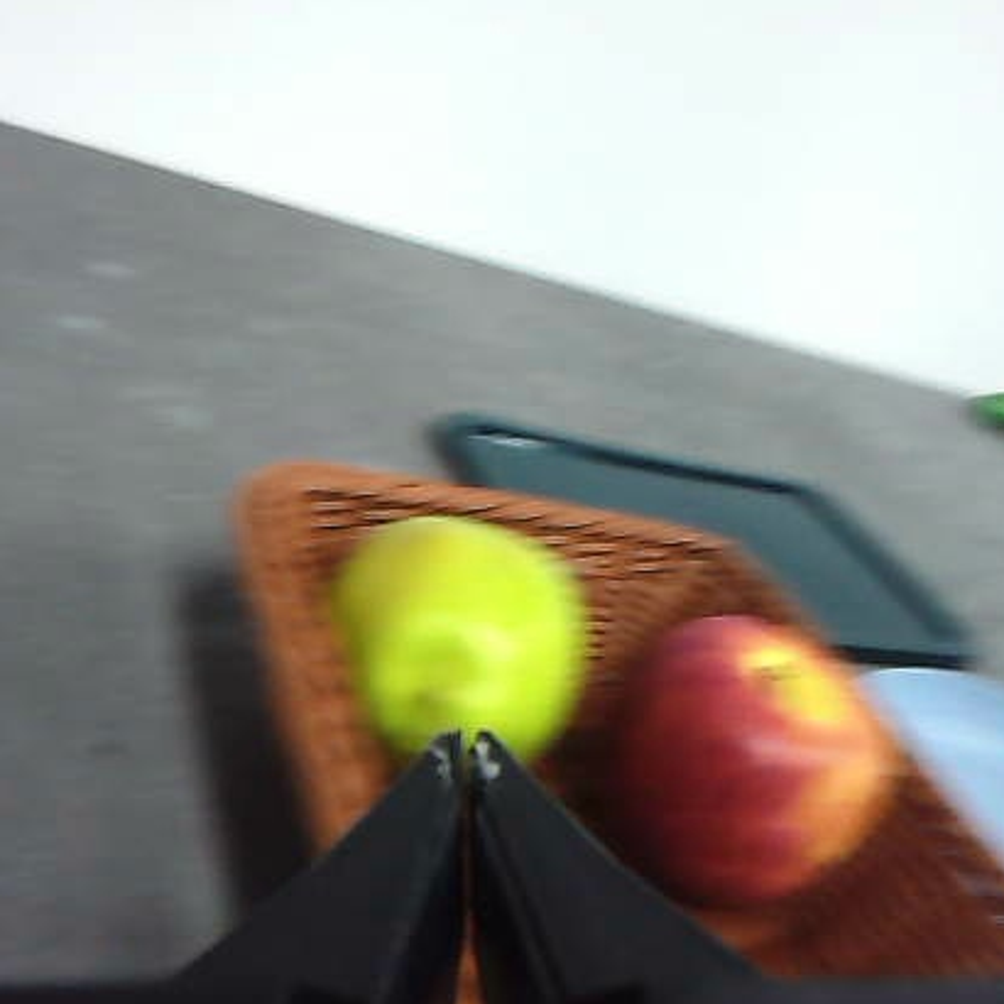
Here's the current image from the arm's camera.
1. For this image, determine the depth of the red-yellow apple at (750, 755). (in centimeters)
roughly 27.9 cm
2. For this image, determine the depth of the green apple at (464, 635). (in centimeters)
roughly 26.4 cm
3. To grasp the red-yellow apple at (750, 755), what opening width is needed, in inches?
roughly 2.8 in
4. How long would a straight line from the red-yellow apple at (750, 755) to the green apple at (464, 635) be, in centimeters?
roughly 8.0 cm
